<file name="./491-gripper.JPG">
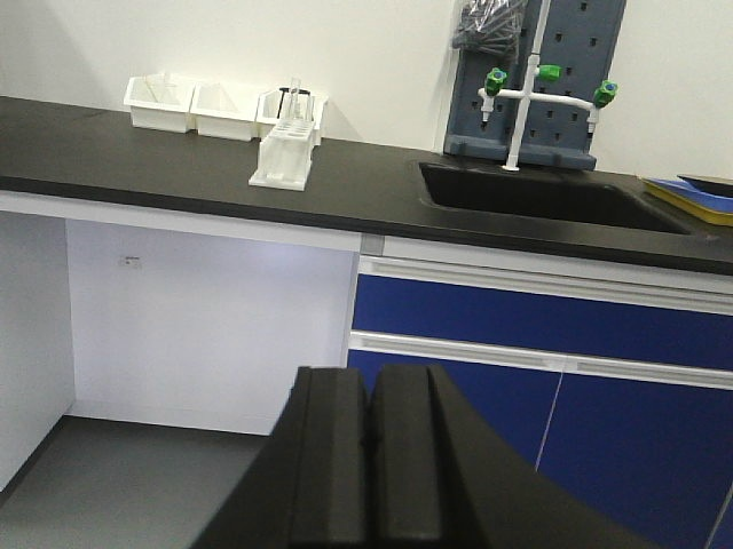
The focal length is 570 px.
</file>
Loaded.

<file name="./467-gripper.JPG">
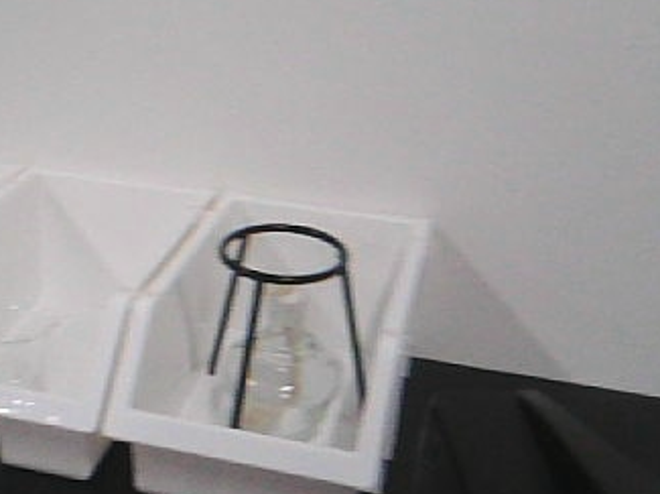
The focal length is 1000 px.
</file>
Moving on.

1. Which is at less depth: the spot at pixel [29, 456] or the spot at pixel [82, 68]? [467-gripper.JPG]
The spot at pixel [29, 456] is in front.
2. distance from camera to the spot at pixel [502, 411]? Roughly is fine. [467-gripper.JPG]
Its depth is about 11 cm.
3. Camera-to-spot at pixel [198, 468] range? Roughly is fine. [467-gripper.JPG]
Around 58 cm.
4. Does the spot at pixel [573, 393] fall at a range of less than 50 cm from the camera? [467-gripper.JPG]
No.
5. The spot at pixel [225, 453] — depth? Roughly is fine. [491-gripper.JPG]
It's roughly 140 cm from the lens.
